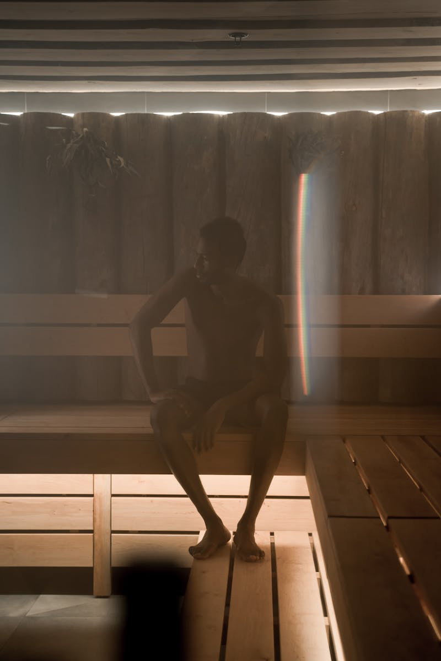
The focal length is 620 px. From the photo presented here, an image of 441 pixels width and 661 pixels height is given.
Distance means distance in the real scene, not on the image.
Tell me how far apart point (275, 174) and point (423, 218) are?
0.97 meters

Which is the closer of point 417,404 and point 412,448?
point 412,448

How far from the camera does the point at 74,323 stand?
398 cm

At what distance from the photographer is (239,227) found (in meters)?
2.86

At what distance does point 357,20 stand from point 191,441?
7.75ft

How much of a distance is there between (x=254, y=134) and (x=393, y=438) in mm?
2096

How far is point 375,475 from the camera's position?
238 cm

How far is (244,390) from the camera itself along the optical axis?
9.46 feet

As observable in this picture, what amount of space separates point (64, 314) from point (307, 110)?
207 cm

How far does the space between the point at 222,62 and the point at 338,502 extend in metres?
2.78

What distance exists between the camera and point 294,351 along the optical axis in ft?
13.1

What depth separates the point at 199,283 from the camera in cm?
298

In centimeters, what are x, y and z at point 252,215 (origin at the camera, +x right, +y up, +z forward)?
(21, 73, 399)

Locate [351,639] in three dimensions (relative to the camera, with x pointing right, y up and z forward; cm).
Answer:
(29, -68, 137)

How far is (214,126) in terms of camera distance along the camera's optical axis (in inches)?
156

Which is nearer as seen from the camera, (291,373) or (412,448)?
(412,448)

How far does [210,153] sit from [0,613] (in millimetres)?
3025

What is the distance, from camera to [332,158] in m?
3.94

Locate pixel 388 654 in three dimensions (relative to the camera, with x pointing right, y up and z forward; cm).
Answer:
(33, -65, 124)

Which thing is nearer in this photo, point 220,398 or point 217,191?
point 220,398

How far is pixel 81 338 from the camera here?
398 centimetres
